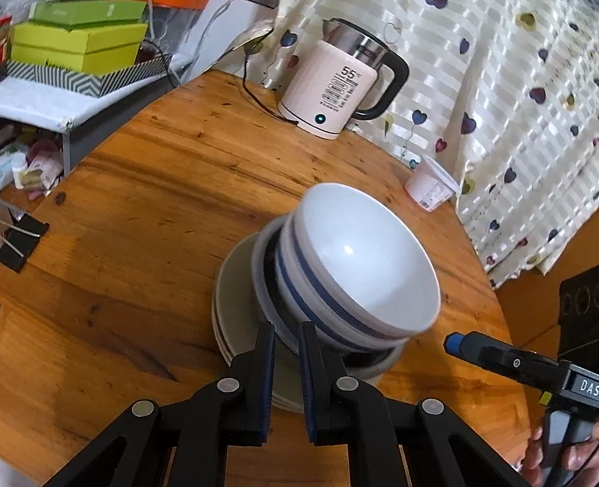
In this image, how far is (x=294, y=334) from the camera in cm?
14.4

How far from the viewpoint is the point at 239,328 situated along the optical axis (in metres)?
0.16

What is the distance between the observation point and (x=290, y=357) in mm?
158

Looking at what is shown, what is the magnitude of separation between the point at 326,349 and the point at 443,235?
1.775 ft

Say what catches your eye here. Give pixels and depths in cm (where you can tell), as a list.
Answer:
- white electric kettle (331, 88): 45.4 cm
- round wooden table (141, 237): 20.0 cm
- black binder clip (20, 241)
- white plastic cup (430, 187): 52.8 cm
- heart-patterned curtain (534, 92)

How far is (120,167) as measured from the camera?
0.762 feet

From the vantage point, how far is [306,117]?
49.8 centimetres

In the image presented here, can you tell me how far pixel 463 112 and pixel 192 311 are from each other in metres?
0.81

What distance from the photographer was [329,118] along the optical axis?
19.67 inches

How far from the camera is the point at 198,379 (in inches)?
6.16

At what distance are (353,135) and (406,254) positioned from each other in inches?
21.60

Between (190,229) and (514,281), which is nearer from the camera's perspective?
(190,229)

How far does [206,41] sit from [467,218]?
3.226ft

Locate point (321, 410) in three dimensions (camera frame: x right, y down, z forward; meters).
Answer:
(0.007, 0.048, 0.069)

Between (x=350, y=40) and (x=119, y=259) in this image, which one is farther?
(x=350, y=40)

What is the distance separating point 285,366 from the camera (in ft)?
0.52

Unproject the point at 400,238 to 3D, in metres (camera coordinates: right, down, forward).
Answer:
(0.077, -0.005, 0.201)

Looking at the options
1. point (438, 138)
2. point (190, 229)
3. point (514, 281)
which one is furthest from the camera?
point (514, 281)
